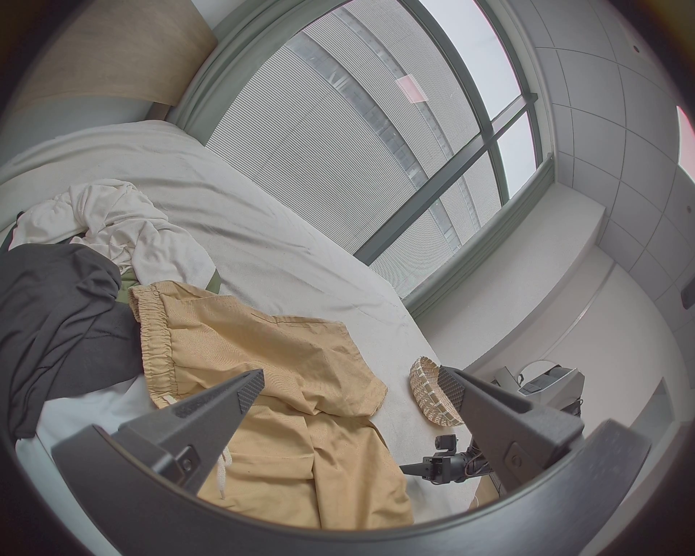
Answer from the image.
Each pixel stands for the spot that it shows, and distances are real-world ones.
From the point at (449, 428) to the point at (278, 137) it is 156.4 cm.
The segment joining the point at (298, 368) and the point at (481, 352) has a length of 195.6 cm.
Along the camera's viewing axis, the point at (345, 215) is 130.9 cm out.
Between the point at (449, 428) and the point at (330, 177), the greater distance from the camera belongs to the point at (330, 177).
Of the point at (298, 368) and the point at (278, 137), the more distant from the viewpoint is the point at (278, 137).
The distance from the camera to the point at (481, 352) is 151.0 cm.
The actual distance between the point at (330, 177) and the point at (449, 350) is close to 191.5 cm.
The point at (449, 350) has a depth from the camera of 172.1 cm.
